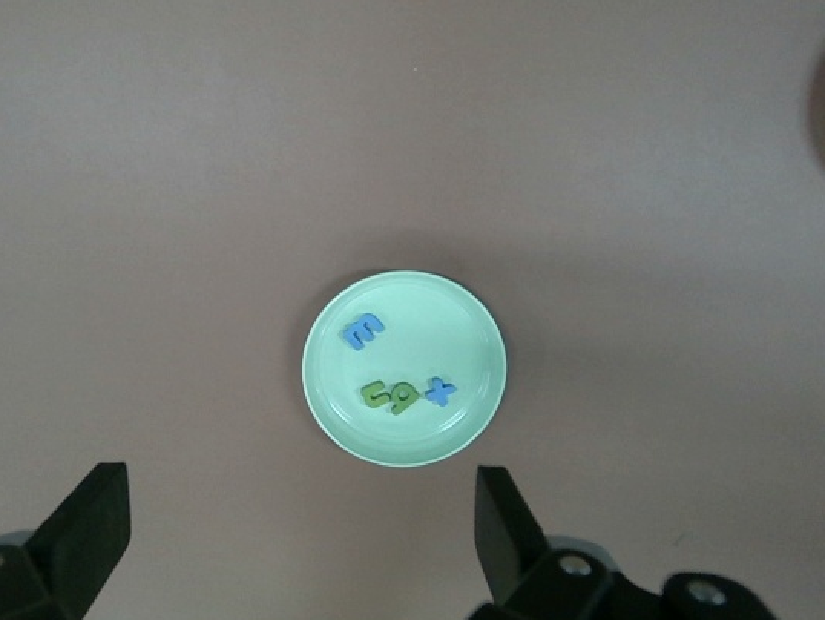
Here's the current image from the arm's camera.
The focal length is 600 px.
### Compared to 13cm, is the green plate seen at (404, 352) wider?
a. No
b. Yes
b

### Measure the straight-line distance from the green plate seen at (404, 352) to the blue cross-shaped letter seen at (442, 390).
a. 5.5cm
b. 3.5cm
a

